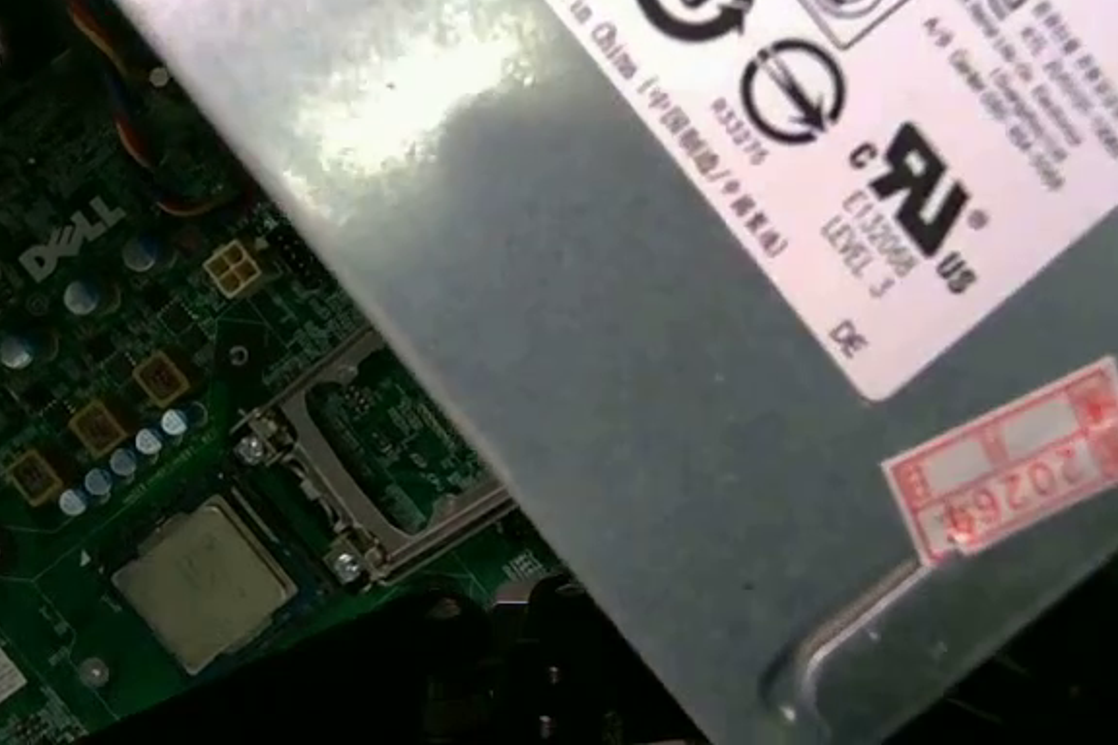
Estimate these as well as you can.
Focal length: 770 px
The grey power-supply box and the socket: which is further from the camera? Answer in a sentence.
Of the grey power-supply box and the socket, the more distant from the viewpoint is the socket.
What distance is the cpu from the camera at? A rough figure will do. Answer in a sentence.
Looking through the camera, the cpu is about 7in away.
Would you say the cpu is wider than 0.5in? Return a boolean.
true
